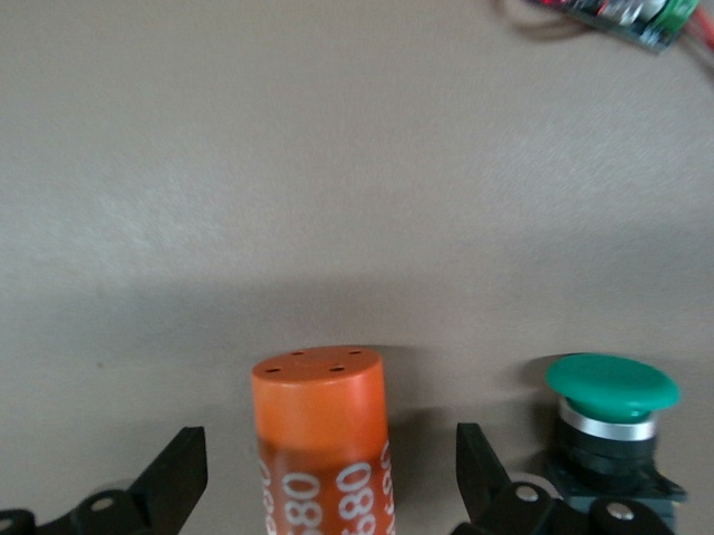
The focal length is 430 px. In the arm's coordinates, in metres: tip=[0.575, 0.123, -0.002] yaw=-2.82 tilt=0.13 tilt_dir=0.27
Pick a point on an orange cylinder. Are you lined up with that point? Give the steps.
Orange cylinder: pixel (320, 424)
Spot straight below the gripper: (333, 435)
Offset right in the image ~ 0.004 m
Offset up in the image ~ 0.021 m
Image right, in the arm's axes = (cos(yaw), sin(yaw)) = (cos(-2.82), sin(-2.82)) = (-0.949, -0.316)
Image up, in the arm's axes = (-sin(yaw), cos(yaw)) = (0.316, -0.949)
Move = offset right * image right + offset up * image up = 0.004 * (-0.949, -0.316) + 0.021 * (0.316, -0.949) = (0.003, -0.021) m
Goal = tip + move = (0.575, 0.123) + (0.003, -0.021) = (0.578, 0.102) m
Length of the move = sqrt(0.003**2 + (-0.021)**2) = 0.021 m
Lined up (within 0.02 m)? 0.021 >= 0.02, so no
